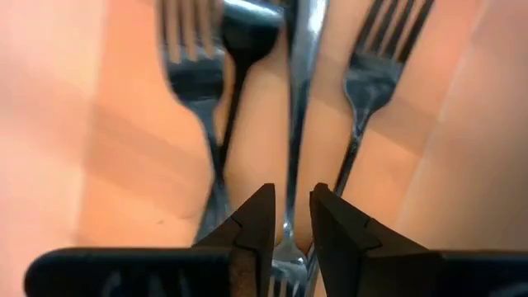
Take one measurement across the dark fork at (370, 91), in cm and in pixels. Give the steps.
True size ~ 2.4 cm
Edge pixels: (343, 79), (389, 99)
Size in pixels = sqrt((389 - 343)**2 + (99 - 79)**2) = 50 px
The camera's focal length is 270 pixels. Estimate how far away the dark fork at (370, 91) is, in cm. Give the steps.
Depth = focal length * true size / size in pixels = 270 * 2.4 / 50 = 13.0 cm
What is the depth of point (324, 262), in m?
0.090
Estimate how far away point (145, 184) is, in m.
0.147
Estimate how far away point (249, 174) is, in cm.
14.3
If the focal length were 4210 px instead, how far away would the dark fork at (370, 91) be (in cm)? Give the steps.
Depth = focal length * true size / size in pixels = 4210 * 2.4 / 50 = 202.1 cm
